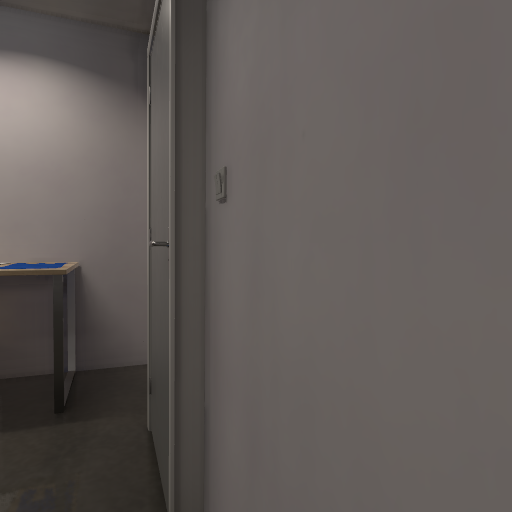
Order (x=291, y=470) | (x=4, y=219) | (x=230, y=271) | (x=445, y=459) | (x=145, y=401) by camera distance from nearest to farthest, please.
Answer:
(x=445, y=459) → (x=291, y=470) → (x=230, y=271) → (x=145, y=401) → (x=4, y=219)

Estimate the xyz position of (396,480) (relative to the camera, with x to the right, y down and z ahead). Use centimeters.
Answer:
(15.4, 24.6, 41.0)

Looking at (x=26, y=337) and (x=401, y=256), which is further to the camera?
(x=26, y=337)

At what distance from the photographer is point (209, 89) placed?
47.51 inches

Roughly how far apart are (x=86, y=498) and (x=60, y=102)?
2.639 metres

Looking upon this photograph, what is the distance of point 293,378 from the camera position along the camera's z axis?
25.44 inches

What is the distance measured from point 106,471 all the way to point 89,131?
93.58 inches

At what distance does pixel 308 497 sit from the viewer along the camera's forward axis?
23.52 inches

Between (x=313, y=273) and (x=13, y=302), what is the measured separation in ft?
9.547

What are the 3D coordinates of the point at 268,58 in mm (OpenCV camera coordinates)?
(25, -393, 745)

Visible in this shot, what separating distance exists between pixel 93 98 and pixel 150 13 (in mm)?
758

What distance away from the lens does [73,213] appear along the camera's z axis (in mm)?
2891

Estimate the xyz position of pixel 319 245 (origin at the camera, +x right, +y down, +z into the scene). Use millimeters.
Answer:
(95, -16, 562)

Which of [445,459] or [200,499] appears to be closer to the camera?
[445,459]

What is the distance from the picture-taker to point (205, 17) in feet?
4.040

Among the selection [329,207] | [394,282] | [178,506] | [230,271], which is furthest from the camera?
[178,506]

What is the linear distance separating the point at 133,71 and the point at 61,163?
3.070 feet

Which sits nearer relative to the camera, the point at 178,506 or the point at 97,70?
the point at 178,506

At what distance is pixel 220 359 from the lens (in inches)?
43.04

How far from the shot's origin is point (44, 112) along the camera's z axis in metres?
2.796

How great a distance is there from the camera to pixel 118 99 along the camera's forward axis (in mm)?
2973

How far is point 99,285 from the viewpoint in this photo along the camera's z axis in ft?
9.766

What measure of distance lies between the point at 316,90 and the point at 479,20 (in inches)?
10.90
